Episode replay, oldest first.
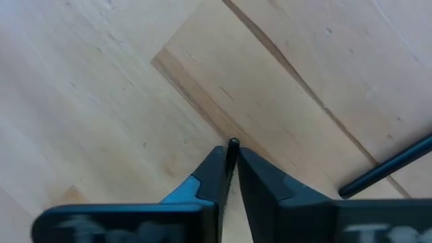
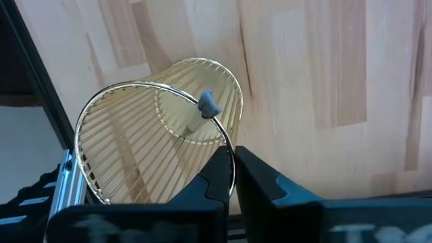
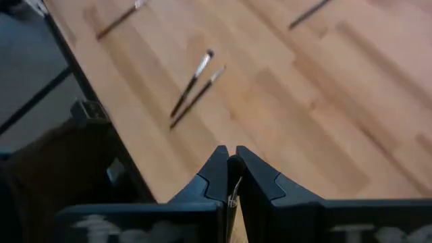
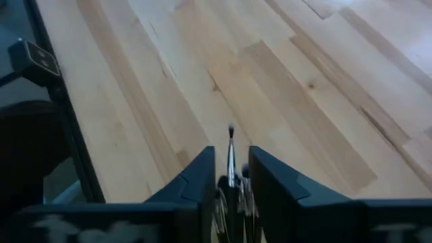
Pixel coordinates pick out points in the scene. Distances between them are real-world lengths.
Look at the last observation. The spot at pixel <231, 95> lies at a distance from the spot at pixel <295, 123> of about 85 mm.
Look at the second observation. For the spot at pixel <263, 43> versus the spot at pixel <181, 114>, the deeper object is the spot at pixel <181, 114>.
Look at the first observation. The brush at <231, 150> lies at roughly 94 mm from the camera.
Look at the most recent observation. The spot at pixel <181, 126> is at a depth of 277 mm.
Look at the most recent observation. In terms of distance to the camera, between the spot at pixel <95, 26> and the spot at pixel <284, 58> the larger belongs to the spot at pixel <95, 26>.
